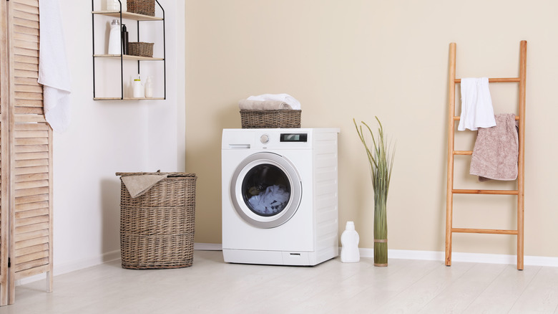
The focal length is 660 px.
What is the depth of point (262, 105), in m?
3.939
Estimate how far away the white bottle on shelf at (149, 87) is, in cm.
421.9
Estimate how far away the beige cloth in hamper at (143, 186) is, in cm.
376.4
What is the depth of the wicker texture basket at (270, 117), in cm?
396.5
